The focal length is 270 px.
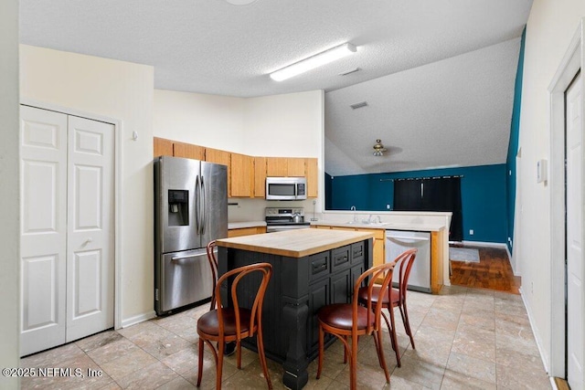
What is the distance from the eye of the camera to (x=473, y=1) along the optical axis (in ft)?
8.54

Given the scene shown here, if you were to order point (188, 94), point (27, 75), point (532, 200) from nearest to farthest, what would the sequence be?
point (27, 75) → point (532, 200) → point (188, 94)

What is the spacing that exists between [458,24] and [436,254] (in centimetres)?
273

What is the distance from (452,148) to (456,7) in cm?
455

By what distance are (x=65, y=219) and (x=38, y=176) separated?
40 centimetres

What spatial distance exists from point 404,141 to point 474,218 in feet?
10.4

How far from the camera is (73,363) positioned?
2.08 m

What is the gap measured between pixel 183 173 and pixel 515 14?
13.2 feet

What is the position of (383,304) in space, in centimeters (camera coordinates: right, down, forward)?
(67, 81, 200)

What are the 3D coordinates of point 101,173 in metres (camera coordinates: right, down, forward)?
(-1.83, -0.20, 2.60)

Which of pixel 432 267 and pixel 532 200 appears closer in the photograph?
pixel 532 200

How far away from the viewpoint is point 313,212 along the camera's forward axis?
5.09 m

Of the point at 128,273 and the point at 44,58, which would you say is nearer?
the point at 44,58

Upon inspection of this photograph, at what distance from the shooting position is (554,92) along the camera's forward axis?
1862 mm

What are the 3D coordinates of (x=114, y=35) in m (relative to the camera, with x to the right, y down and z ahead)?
(-1.72, -1.55, 2.63)

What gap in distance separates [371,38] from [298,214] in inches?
115

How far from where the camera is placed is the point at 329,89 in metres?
5.01

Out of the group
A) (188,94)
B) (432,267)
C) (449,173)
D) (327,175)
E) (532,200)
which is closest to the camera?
(532,200)

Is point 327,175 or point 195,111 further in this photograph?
point 327,175

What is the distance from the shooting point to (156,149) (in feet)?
11.0

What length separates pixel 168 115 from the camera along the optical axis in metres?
4.27

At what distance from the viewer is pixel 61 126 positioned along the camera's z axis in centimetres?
235

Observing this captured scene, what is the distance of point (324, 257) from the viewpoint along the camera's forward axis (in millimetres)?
2021
